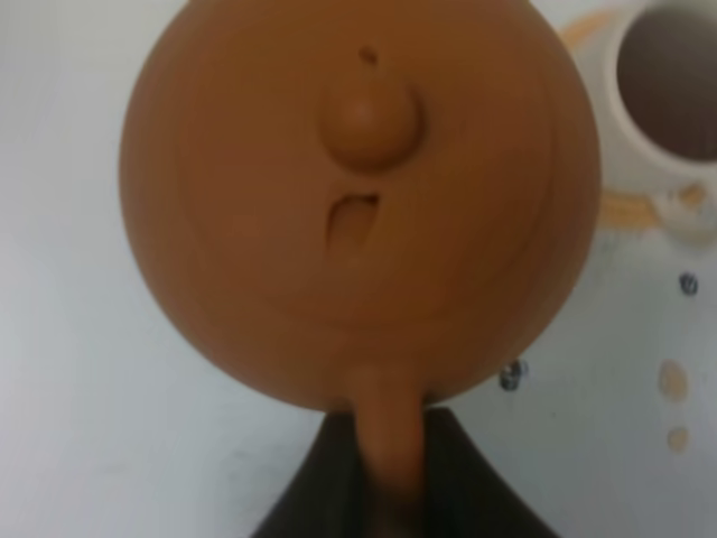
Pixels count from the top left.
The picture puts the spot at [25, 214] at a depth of 19.1 cm.
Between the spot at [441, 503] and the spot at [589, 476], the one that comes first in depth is the spot at [441, 503].
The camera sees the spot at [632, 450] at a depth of 21.8 cm.
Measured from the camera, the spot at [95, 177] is 19.5 cm away.
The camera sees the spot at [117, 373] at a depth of 19.3 cm.
